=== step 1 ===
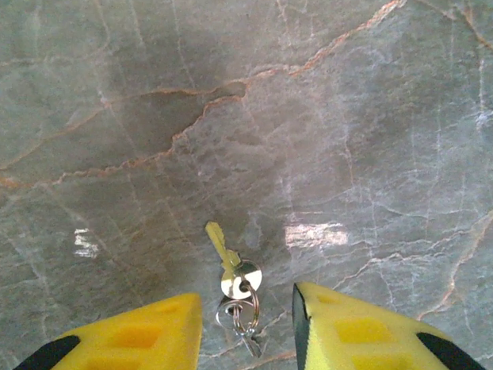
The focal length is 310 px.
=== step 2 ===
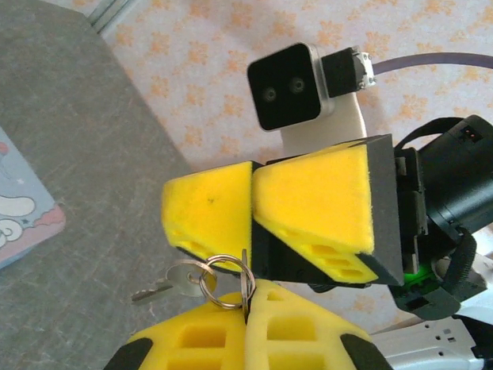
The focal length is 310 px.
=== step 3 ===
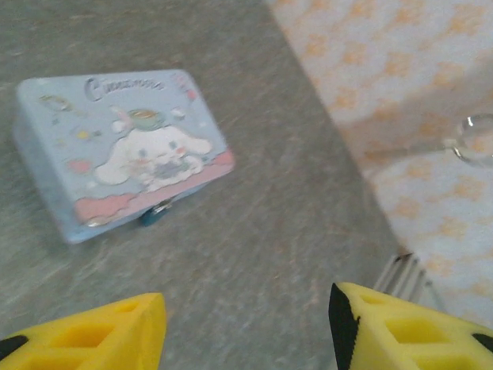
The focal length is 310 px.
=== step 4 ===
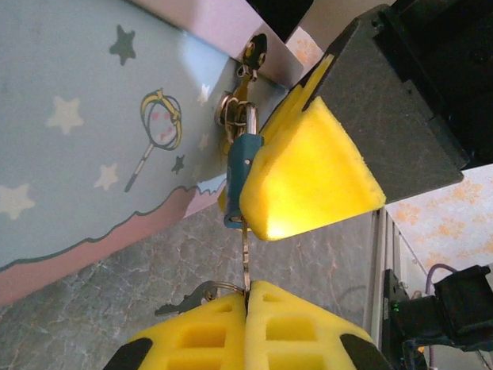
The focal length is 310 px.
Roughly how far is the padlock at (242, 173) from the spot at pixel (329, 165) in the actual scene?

1.0 in

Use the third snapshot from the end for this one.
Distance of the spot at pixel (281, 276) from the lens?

6.5 in

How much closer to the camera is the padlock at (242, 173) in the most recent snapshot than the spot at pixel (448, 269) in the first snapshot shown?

1.3 in

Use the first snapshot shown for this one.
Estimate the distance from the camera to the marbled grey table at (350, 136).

3.9 in

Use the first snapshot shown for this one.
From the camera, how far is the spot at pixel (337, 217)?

4.2 in

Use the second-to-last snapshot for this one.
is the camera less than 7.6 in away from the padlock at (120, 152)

no

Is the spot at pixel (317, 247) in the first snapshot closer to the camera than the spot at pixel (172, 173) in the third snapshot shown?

yes

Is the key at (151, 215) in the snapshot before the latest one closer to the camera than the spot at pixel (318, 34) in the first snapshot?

no

